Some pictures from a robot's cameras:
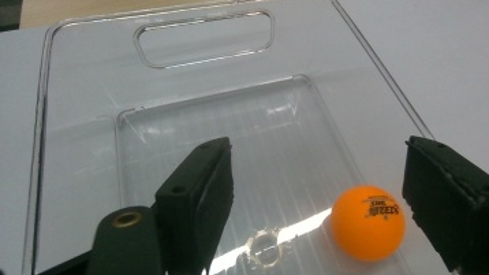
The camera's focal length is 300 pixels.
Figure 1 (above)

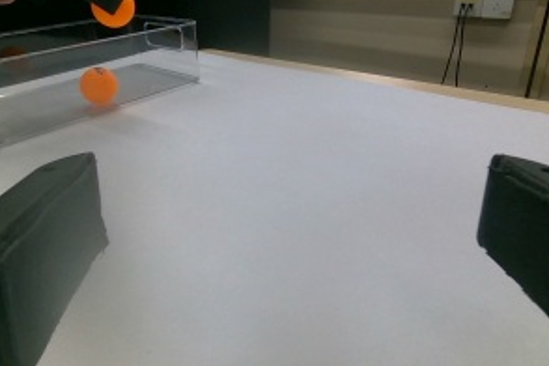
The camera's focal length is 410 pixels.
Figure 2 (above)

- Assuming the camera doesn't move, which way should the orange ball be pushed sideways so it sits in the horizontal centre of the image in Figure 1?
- left
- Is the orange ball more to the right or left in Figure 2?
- left
